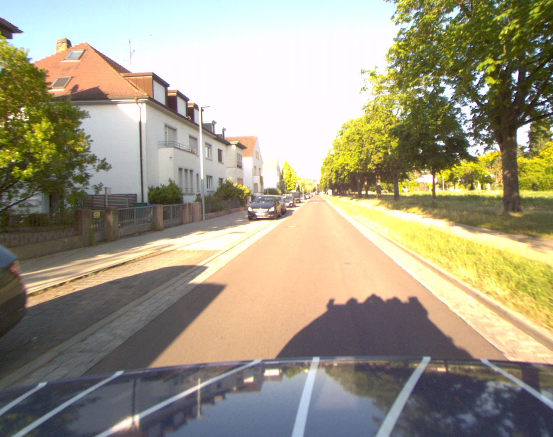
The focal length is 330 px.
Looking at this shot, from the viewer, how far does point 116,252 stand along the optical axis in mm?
10541

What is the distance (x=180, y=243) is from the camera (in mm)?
12051

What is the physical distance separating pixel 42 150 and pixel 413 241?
9.34 meters

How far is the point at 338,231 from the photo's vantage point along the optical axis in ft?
45.5

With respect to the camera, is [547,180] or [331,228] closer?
[331,228]

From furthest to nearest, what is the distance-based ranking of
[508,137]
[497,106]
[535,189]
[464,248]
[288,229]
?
1. [535,189]
2. [288,229]
3. [508,137]
4. [497,106]
5. [464,248]

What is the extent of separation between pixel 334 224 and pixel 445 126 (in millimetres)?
10477

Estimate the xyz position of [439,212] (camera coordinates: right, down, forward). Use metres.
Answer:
(8.76, -0.30, 16.49)

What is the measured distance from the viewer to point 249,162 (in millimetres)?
51897

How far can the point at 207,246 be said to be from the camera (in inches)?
441

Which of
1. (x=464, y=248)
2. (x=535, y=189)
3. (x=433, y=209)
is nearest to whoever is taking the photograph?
(x=464, y=248)

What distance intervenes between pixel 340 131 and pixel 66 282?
6018 centimetres

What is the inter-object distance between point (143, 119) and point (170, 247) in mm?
11980

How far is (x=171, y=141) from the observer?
24.0 meters

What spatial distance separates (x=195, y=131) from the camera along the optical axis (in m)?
28.1

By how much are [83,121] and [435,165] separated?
1804cm

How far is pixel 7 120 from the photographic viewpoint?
8.01 meters

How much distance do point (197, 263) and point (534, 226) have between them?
1072 centimetres

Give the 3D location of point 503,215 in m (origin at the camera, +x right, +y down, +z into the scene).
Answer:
(9.88, -0.13, 13.08)

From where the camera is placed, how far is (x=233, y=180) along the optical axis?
3777cm

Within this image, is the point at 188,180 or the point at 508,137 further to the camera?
the point at 188,180

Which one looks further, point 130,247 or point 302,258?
point 130,247

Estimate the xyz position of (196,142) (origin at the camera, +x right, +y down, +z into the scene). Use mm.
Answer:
(-6688, -6596, 28720)
